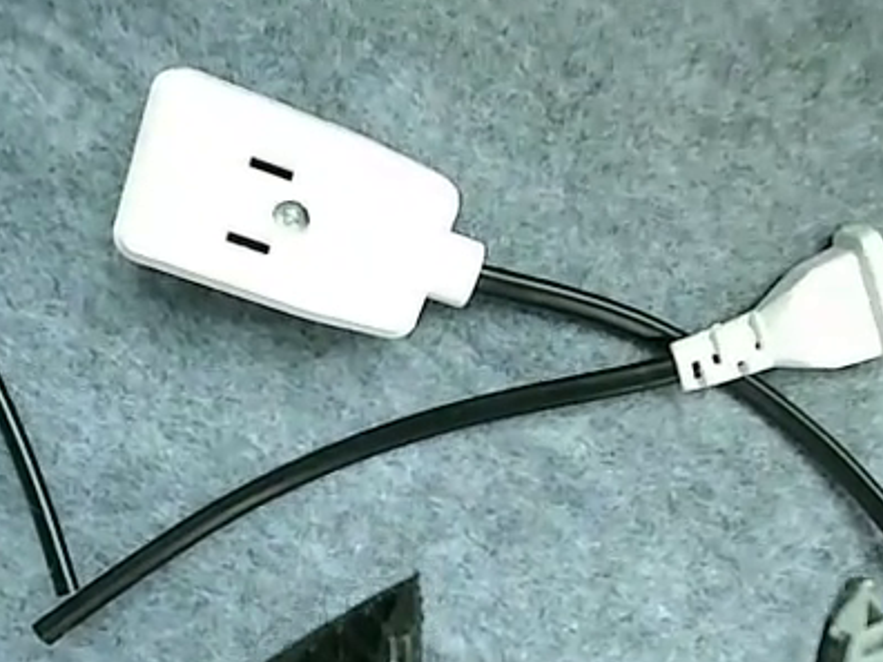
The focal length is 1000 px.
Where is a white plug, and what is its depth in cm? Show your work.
Position in the image: (826, 310)
Edge pixels: (813, 256), (829, 369)
Size in pixels = √((829 − 813)² + (369 − 256)²) = 114 px
Physical size ≈ 1.9 cm
Depth = focal length × physical size / size in pixels = 1000 × 1.9 / 114 = 16.7 cm
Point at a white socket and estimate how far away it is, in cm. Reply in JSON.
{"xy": [293, 203], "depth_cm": 15.3}
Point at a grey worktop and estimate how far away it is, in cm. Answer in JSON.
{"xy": [647, 67], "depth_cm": 16.6}
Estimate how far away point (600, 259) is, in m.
0.18
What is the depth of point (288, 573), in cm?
19.8
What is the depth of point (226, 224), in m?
0.15
